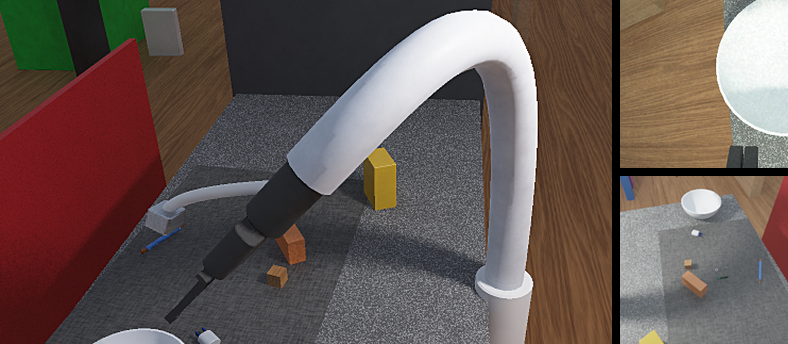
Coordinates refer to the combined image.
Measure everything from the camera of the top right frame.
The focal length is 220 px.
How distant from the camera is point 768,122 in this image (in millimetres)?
249

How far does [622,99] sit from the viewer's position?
1.417m

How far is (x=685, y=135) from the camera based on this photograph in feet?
3.609

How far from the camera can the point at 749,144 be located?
297mm

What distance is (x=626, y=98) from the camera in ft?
4.593
